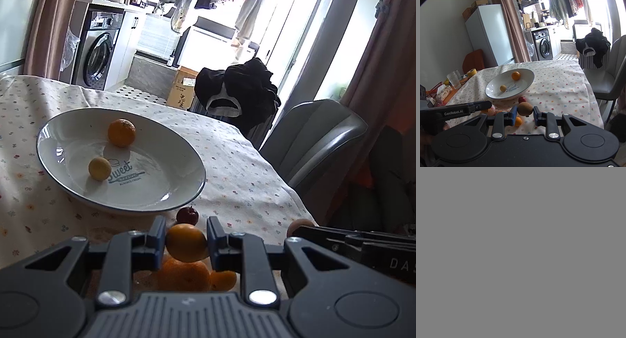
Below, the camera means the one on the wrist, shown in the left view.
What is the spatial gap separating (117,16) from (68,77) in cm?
69.7

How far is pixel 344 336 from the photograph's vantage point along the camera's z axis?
0.043 m

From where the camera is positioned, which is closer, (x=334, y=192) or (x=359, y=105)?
(x=359, y=105)

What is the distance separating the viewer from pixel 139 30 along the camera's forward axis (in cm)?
232.1

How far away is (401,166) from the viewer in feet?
3.926

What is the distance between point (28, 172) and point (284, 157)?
107.0cm

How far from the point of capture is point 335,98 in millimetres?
1120

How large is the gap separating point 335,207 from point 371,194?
0.230 m

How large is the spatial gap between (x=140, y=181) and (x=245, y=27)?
1.937m

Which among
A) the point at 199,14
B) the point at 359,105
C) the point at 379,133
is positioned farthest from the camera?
the point at 199,14

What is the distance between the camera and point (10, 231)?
0.550 ft

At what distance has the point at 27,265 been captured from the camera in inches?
2.51

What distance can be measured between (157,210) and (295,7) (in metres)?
2.169

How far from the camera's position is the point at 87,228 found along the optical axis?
0.217 m

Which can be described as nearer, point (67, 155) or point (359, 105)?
point (67, 155)

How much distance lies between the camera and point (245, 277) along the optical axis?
0.072 m

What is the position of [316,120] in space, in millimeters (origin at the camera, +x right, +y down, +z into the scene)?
(479, -205, 1041)

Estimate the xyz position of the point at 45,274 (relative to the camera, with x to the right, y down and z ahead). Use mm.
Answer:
(-47, 32, 60)

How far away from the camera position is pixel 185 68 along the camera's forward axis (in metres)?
2.463

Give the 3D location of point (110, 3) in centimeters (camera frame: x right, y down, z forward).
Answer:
(-64.6, -113.2, 139.9)

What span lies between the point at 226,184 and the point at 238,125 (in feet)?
3.115

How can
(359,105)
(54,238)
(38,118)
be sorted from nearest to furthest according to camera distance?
(54,238) < (38,118) < (359,105)
